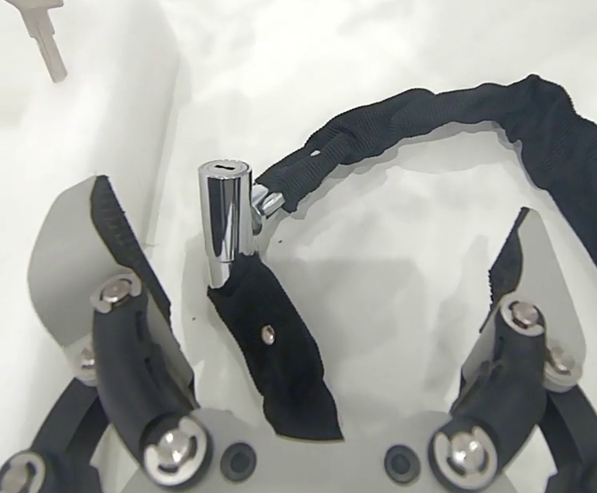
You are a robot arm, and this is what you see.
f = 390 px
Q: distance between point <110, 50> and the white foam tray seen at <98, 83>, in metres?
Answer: Roughly 0.017 metres.
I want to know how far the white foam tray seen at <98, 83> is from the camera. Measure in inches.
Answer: Roughly 6.1 inches.
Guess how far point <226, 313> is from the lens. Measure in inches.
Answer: Roughly 6.0 inches.
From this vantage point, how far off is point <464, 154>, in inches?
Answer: Roughly 6.8 inches.
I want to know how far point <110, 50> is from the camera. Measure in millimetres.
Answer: Roughly 157 millimetres.
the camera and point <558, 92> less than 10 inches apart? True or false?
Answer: True.
